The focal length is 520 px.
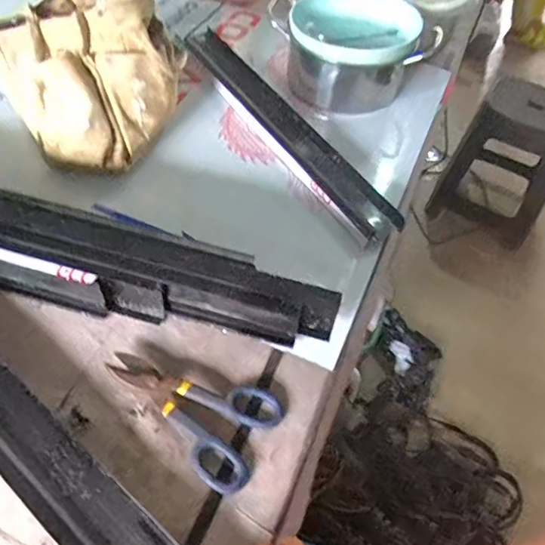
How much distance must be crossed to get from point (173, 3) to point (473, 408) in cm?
129.9

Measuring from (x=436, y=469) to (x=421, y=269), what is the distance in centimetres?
64.1

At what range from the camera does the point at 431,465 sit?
51.75 inches

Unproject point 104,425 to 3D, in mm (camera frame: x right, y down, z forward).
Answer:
(-176, 160, 542)

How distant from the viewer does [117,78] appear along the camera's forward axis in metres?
0.708

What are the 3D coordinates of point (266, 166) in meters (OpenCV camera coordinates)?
(-0.009, -0.166, 0.810)

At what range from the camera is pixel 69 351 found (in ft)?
1.963

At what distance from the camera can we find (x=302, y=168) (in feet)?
2.556

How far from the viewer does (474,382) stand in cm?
149.2

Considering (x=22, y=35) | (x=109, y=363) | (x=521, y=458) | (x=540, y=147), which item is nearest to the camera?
(x=109, y=363)

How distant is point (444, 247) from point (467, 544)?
0.951 m

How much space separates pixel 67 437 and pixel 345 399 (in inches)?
37.77

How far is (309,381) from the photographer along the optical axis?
0.597 m

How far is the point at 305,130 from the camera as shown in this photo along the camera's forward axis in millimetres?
827

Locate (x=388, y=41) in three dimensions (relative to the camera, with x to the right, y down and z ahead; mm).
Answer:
(201, -401, 896)

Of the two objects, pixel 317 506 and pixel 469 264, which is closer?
pixel 317 506

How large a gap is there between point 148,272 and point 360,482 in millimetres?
884

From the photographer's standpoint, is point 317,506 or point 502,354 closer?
point 317,506

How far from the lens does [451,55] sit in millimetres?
1014

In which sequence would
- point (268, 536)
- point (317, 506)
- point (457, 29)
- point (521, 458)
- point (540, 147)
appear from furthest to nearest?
point (540, 147) > point (521, 458) > point (317, 506) > point (457, 29) > point (268, 536)

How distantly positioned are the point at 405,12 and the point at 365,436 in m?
0.976

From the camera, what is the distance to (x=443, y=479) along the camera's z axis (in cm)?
129.5

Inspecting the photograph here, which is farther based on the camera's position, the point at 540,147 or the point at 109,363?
the point at 540,147
